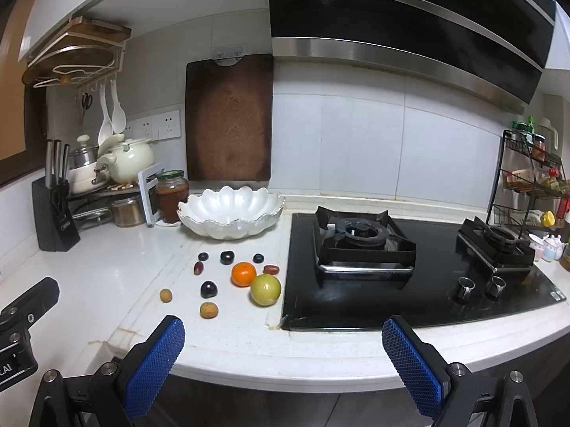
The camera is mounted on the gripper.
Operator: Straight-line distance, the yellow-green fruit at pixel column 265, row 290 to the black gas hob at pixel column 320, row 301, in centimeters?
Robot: 9.1 centimeters
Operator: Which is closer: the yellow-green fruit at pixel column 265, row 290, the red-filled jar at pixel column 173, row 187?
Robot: the yellow-green fruit
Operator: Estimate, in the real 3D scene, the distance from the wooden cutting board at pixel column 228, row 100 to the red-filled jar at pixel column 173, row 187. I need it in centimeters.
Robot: 29.6 centimeters
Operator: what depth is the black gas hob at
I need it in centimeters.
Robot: 38.0 centimeters
